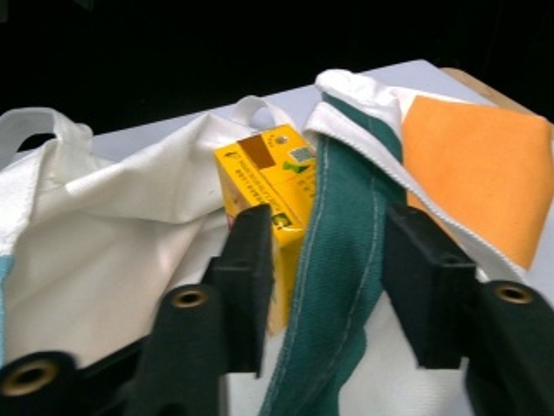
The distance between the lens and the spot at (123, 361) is 6.4 centimeters.
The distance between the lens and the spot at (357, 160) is 13.5 centimeters.
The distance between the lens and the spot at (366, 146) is 13.3 centimeters.
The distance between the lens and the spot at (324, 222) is 11.5 centimeters.
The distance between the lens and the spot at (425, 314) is 7.4 centimeters.
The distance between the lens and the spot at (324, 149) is 13.5 centimeters.
